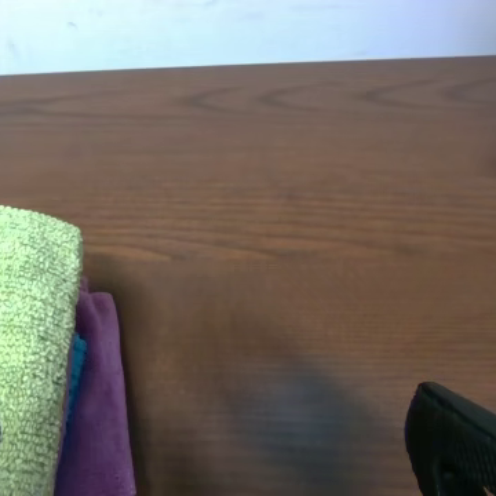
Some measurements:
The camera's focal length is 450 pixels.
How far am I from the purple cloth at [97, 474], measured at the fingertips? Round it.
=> 0.13 metres
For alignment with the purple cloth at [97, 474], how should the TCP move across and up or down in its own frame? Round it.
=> left: 0.04 metres, down: 0.11 metres
